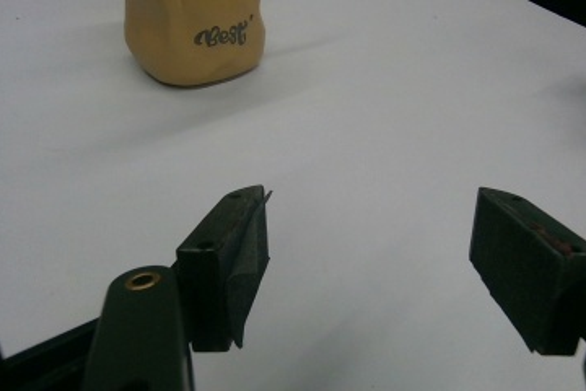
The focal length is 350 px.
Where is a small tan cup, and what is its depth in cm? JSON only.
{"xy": [194, 39], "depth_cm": 19.9}
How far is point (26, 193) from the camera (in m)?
0.153
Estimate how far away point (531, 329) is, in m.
0.076
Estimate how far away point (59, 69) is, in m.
0.212
